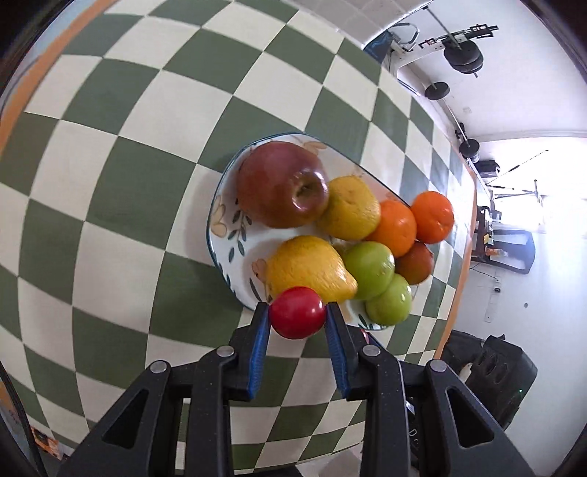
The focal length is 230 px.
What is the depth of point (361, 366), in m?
0.07
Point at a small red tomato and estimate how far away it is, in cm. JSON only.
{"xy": [297, 317], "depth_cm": 11.1}
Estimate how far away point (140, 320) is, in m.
0.14
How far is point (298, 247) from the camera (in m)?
0.15
